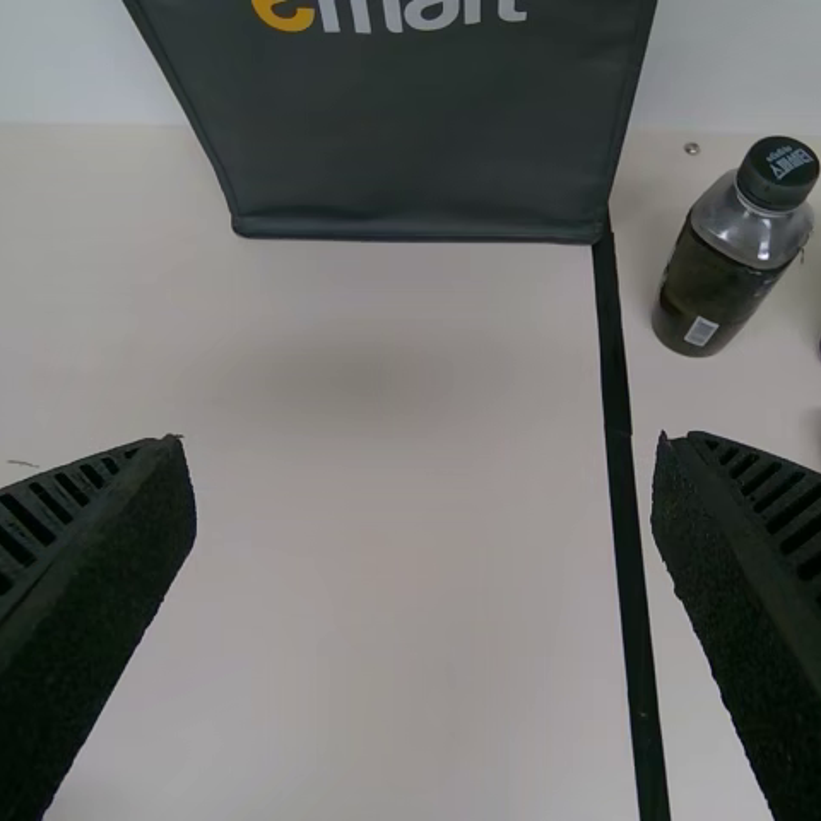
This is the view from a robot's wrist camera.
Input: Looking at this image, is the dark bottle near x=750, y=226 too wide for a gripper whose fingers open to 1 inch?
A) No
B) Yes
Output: B
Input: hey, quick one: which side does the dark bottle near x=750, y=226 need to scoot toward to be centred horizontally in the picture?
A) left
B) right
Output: A
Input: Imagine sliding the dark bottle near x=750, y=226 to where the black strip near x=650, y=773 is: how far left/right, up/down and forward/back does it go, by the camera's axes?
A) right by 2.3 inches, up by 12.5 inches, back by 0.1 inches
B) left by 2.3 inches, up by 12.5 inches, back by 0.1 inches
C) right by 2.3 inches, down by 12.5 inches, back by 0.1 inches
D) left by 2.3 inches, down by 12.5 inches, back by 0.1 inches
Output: D
